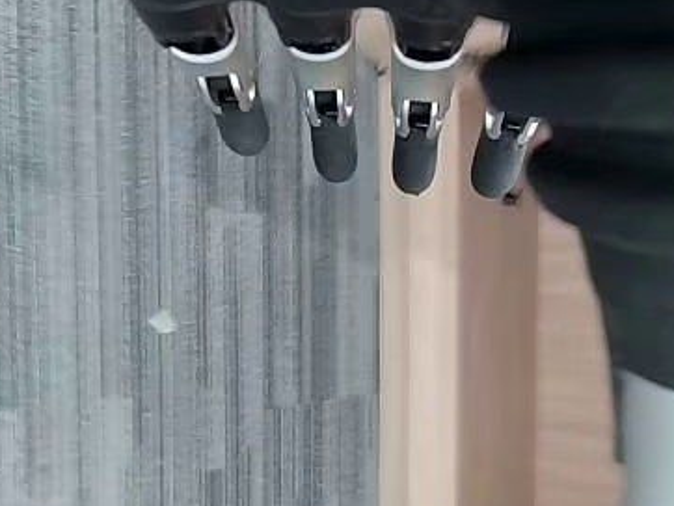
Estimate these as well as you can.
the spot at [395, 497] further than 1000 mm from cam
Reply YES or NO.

NO

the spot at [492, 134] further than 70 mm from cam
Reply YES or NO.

YES

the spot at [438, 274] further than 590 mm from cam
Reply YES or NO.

YES

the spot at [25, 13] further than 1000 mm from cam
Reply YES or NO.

NO

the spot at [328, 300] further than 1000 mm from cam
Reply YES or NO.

NO

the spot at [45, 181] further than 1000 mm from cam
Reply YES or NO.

NO

